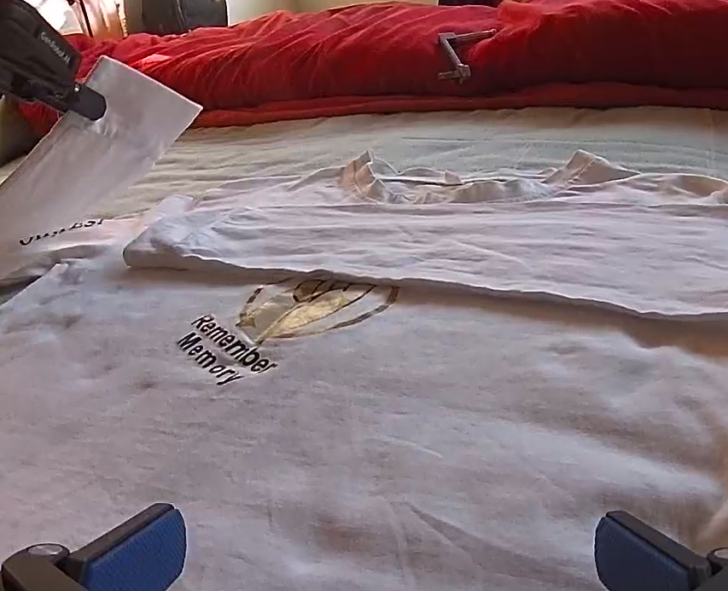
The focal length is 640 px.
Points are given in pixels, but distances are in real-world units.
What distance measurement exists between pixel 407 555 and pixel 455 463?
3.8 cm

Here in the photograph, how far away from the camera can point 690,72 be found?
24.35 inches

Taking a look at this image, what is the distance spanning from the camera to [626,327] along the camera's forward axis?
241 millimetres

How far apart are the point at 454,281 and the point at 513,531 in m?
0.147

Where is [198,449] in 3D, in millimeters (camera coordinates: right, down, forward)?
(-61, 55, 224)

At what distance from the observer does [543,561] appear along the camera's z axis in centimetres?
15.4

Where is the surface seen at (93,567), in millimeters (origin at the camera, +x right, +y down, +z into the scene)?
(-44, 43, 90)

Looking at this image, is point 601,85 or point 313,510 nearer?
point 313,510

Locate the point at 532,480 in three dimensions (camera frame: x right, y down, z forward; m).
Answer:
(0.050, 0.055, 0.181)

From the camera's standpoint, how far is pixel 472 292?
0.933ft

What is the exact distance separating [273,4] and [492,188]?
2430 millimetres

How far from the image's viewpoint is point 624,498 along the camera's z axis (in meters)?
0.167

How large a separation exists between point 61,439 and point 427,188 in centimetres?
30.5

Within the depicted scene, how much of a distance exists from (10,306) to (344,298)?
247 millimetres

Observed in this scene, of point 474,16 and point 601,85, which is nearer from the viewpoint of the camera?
point 601,85

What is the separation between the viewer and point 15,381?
0.297m

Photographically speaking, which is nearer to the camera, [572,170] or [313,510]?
[313,510]

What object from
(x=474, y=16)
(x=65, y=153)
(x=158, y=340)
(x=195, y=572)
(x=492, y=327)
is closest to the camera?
(x=195, y=572)

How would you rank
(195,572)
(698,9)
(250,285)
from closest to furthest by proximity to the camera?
(195,572)
(250,285)
(698,9)

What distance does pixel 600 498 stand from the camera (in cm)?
16.9

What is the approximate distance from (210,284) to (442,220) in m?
0.141

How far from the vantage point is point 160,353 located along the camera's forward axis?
293 mm

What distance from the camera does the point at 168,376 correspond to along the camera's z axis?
27.3cm
